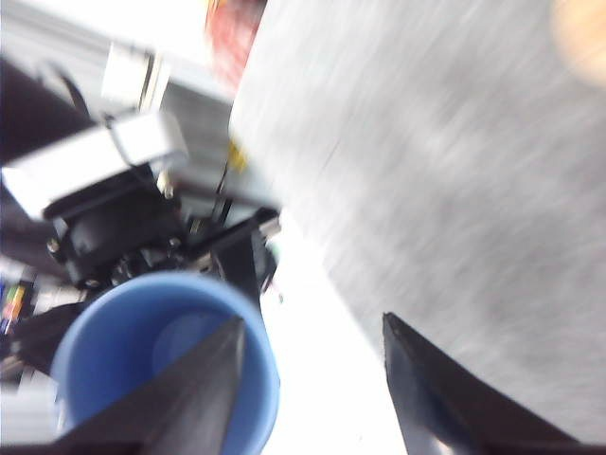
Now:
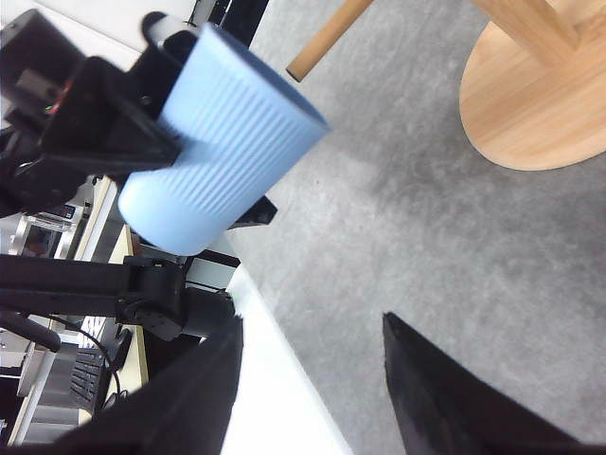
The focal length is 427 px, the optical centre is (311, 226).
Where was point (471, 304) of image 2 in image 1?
[565, 264]
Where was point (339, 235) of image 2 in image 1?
[394, 181]
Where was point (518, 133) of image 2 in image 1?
out of view
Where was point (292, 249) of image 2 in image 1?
[338, 197]
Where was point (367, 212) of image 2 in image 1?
[428, 154]
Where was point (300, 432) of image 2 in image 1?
[354, 391]
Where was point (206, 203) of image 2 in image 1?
moved
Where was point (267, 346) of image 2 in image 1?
[315, 299]
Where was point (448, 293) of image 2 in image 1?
[534, 250]
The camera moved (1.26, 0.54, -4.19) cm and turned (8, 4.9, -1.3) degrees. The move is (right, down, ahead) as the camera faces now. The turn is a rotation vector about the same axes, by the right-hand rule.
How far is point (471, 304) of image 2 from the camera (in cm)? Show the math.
Same point in image 1: (565, 264)
Lens distortion: small
Corrected for the turn = (565, 264) rotated by (-8, -4.9, 1.3) degrees = (521, 327)
Shift in x = 521 - 471 = 50 px
Pixels from centre = 521 - 311 = 210 px
Depth = (focal length * move right - pixels from centre * move ahead) / shift = (427 * 1.26 - 210 * (-4.19)) / 50 = (538.02 - (-879.9)) / 50 = 1417.92 / 50 = 28.4 cm
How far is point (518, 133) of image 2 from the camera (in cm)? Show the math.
Same point in image 1: out of view, so can't triangulate
Estimated depth ≈ 27.6 cm
